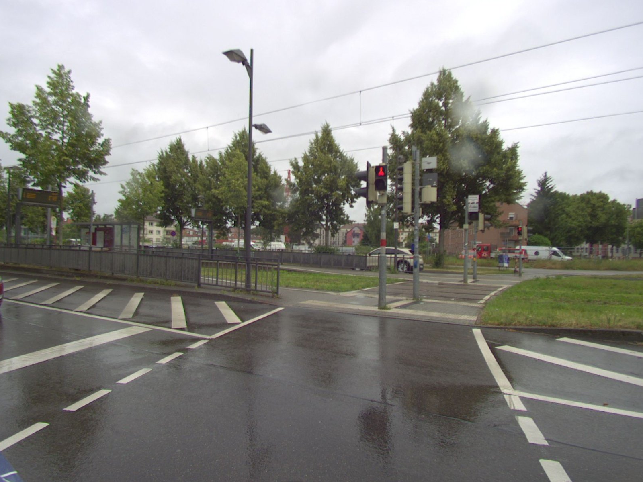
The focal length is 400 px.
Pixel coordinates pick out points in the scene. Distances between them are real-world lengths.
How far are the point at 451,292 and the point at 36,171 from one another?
1612 centimetres

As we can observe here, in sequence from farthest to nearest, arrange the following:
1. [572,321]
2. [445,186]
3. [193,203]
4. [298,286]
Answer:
[193,203] → [445,186] → [298,286] → [572,321]

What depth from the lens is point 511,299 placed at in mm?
11077

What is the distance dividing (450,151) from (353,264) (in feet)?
40.5

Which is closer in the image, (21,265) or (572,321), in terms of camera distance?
(572,321)

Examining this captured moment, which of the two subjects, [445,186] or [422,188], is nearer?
[422,188]

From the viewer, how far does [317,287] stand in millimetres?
13766

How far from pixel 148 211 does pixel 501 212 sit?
2771cm

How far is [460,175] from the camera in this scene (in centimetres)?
3025

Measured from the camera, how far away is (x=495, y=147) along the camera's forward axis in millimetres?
29388

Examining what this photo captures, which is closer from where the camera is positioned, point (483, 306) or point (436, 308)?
point (436, 308)

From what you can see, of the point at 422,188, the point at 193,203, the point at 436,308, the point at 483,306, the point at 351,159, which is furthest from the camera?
the point at 193,203

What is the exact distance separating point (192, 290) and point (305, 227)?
1075 inches

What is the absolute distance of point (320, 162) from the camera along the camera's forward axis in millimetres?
34433

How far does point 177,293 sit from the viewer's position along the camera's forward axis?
35.4 feet

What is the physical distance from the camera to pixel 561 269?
3614cm

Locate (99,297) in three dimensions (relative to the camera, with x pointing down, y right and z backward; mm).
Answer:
(1461, -5911, -10325)

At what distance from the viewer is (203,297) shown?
404 inches

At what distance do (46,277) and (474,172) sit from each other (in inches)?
1038

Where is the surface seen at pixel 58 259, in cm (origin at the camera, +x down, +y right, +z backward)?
(73, -1042, -1521)

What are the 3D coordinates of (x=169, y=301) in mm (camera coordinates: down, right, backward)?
(1483, -3847, -9920)

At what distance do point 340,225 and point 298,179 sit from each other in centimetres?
728

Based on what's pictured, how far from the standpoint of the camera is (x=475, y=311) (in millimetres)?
8908
